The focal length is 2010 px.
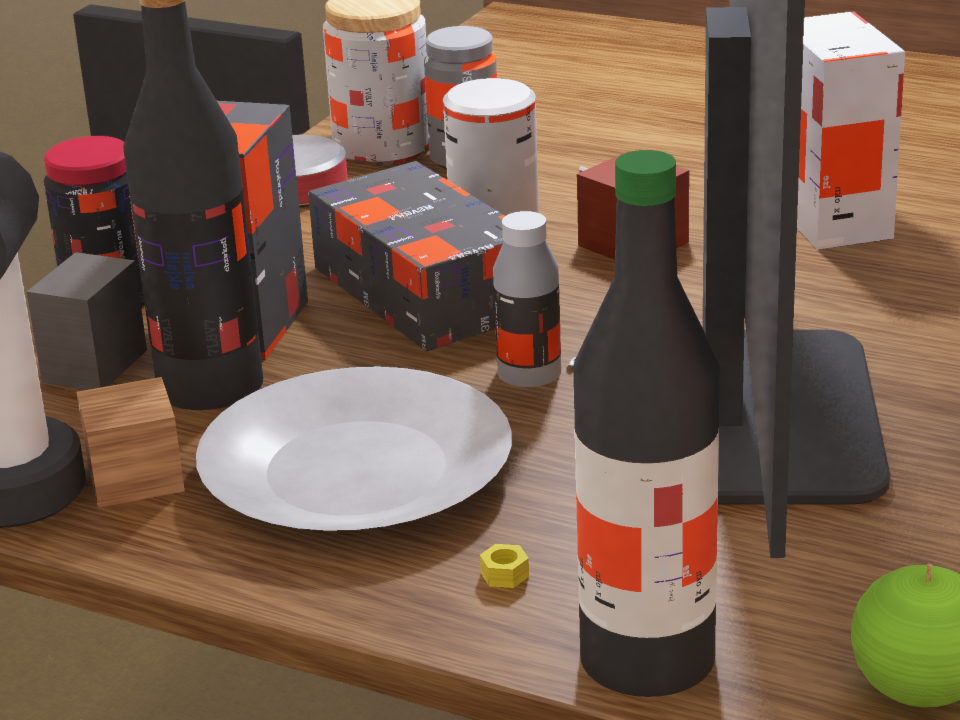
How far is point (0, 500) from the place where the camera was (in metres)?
1.265

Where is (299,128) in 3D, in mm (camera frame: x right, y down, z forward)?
(-311, -399, 3466)

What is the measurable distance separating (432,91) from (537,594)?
65.0cm

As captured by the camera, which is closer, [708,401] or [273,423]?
[708,401]

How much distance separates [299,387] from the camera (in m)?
1.385

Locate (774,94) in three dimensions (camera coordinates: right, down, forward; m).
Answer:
(0.150, -0.135, 1.022)

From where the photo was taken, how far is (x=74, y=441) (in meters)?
1.304

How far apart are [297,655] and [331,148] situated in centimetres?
64.6

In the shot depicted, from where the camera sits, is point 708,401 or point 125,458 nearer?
point 708,401

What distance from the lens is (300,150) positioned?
1716 millimetres

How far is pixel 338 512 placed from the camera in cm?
127.1

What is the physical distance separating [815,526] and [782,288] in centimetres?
28.3

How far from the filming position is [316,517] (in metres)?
1.260

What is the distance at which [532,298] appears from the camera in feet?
4.518

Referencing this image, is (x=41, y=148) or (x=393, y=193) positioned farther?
(x=41, y=148)

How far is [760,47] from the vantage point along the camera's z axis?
3.724 ft

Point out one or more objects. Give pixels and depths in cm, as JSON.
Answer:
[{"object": "jar", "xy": [376, 79], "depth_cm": 172.6}, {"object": "bottle", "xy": [527, 303], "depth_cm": 137.9}]

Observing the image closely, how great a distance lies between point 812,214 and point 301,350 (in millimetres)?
420
